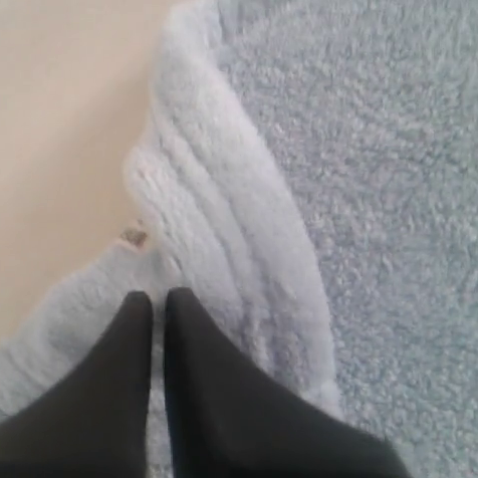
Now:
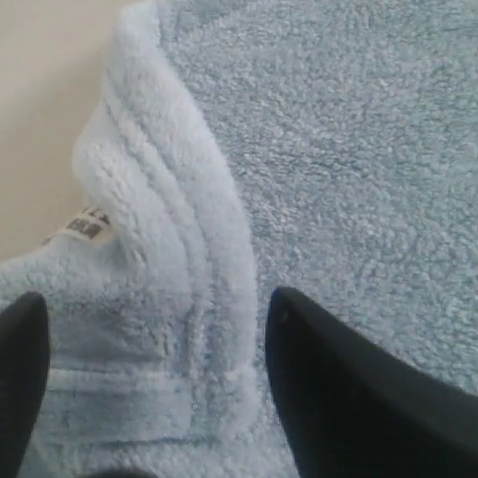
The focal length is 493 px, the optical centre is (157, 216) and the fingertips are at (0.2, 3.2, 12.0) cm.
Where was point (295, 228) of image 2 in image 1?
[383, 235]
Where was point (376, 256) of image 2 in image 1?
out of view
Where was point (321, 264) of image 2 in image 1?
[416, 277]
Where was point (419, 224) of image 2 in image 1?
out of view
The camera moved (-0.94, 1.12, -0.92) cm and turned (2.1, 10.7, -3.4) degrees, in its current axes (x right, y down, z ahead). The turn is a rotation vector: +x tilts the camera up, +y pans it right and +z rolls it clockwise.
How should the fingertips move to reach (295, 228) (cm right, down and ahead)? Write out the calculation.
Match in image 1: (383, 235)
Lens distortion: small
With the camera's turn undone = (383, 235) rotated by (-2.1, -10.7, 3.4) degrees = (278, 261)
Disparity in y = 261 - 228 = 33 px
Pixels from centre = 261 - 216 = 45 px
Depth = (focal length * move down - pixels from centre * move ahead) / disparity = (493 * 1.12 - 45 * (-0.92)) / 33 = (552.16 - (-41.4)) / 33 = 593.56 / 33 = 18.0 cm
Right of the camera = (x - centre x) * depth / focal length = (295 - 157) * 18.0 / 493 = 5.0 cm
Down from the camera = (y - centre y) * depth / focal length = (228 - 216) * 18.0 / 493 = 0.4 cm
From the fingertips = (right, down, depth) - fingertips = (5.0, 0.4, 18.0) - (0.2, 3.2, 12.0) = (4.8, -2.8, 6.0) cm
Between the fingers? no
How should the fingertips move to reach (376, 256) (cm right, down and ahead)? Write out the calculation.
Match in image 1: out of view, so can't triangulate
Estimated depth ≈ 16.9 cm
Right of the camera = (x - centre x) * depth / focal length = (376 - 157) * 16.9 / 493 = 7.5 cm
Down from the camera = (y - centre y) * depth / focal length = (256 - 216) * 16.9 / 493 = 1.4 cm
From the fingertips = (right, down, depth) - fingertips = (7.5, 1.4, 16.9) - (0.2, 3.2, 12.0) = (7.3, -1.8, 4.9) cm
Between the fingers? no
